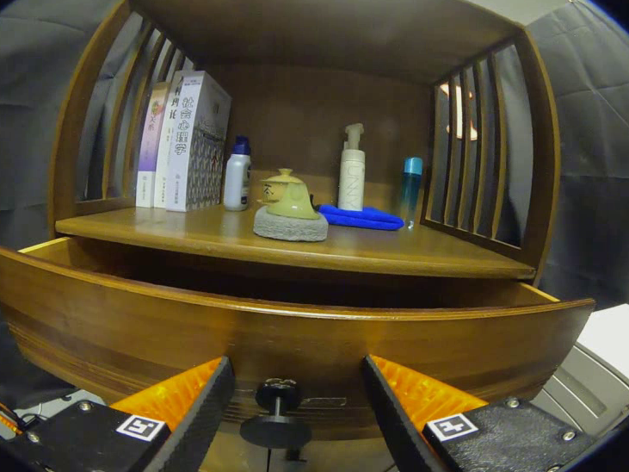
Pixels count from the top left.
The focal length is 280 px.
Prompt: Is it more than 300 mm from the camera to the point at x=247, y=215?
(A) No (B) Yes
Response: B

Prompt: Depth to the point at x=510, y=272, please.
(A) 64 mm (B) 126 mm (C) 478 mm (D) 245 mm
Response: D

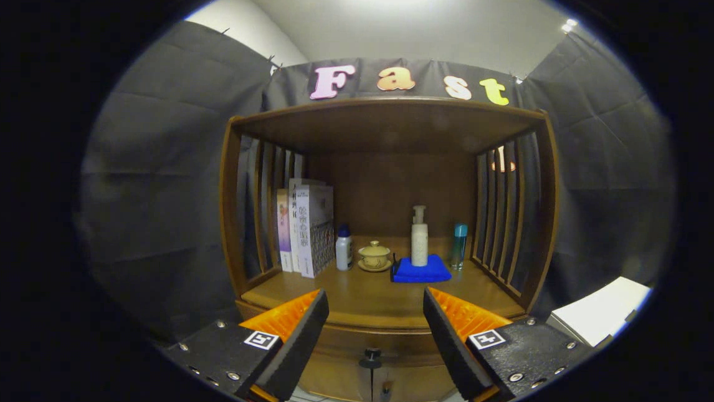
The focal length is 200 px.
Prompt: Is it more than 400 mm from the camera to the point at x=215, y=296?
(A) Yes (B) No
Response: A

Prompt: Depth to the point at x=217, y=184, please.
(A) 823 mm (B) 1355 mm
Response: A

